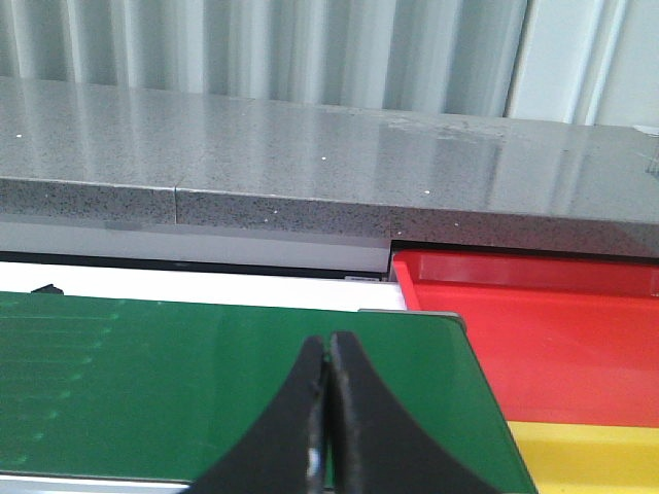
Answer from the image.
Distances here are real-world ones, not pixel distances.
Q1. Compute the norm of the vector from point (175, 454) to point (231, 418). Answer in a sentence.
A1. They're about 3 cm apart.

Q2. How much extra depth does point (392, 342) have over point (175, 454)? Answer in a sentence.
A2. I'd say 10 cm.

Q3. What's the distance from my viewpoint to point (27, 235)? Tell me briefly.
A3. 53 cm, roughly.

